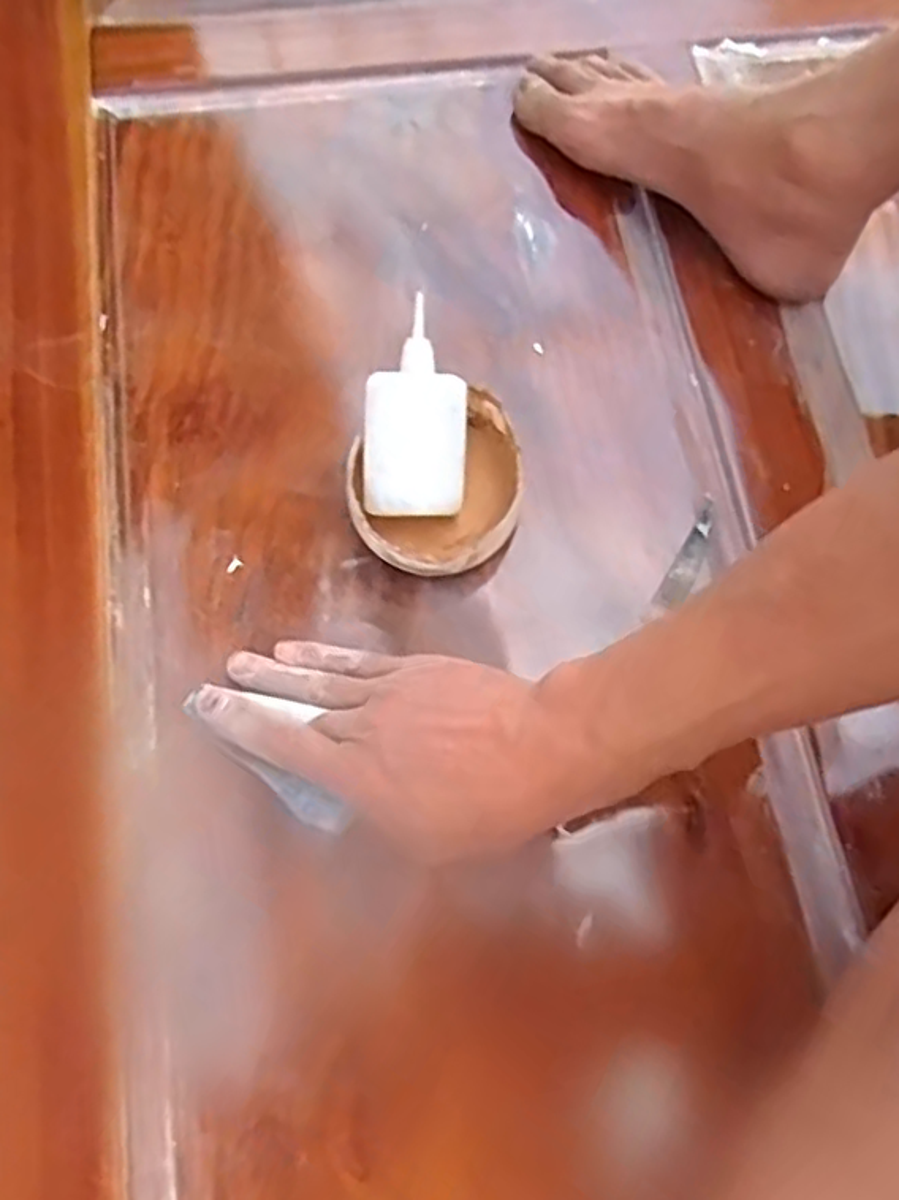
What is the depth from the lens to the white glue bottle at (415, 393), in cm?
49.7
